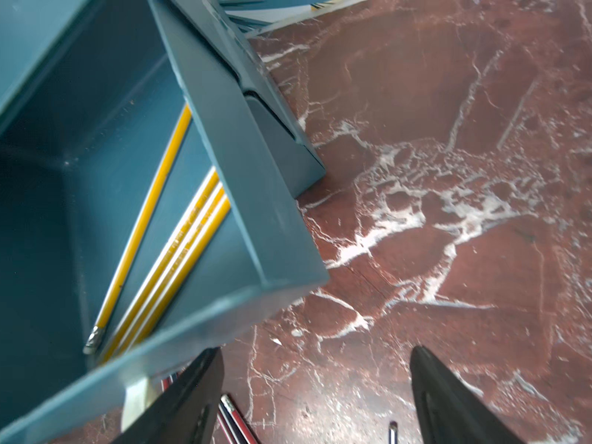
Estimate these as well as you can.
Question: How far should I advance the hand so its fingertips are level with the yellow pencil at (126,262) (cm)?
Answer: 7.5 cm

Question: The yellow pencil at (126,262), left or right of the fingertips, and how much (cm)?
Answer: left by 12.8 cm

